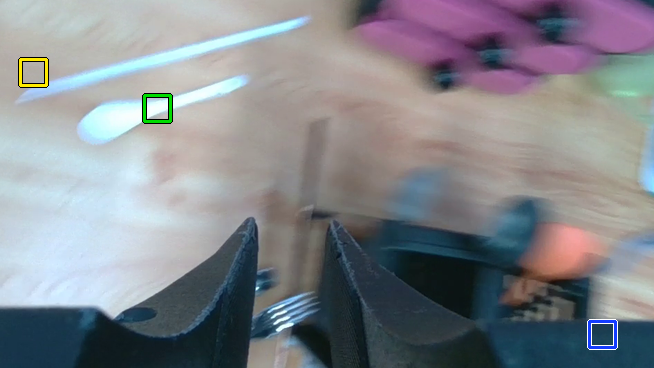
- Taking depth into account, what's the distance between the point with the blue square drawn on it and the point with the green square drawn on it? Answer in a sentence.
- Straight-line distance, the point with the blue square drawn on it to the point with the green square drawn on it: 14.4 inches.
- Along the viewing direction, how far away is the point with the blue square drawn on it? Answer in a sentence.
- The depth of the point with the blue square drawn on it is 1.4 inches.
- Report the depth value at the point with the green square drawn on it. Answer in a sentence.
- Along the camera's viewing axis, the point with the green square drawn on it is 14.0 inches out.
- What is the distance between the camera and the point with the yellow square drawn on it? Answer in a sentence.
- The point with the yellow square drawn on it has a depth from the camera of 12.8 inches.
